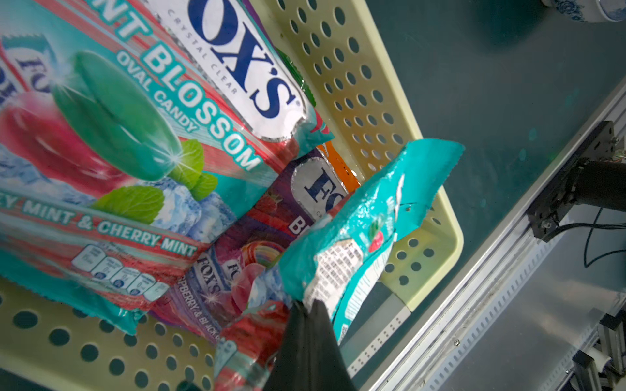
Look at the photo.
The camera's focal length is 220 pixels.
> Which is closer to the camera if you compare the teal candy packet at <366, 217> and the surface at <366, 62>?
The teal candy packet at <366, 217>.
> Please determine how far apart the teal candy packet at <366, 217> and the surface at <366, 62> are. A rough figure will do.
~8 cm.
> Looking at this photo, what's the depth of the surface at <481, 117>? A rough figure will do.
~26 cm.
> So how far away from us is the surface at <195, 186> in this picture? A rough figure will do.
~11 cm.
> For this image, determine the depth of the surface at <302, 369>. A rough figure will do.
~6 cm.
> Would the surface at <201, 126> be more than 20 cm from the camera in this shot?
No.
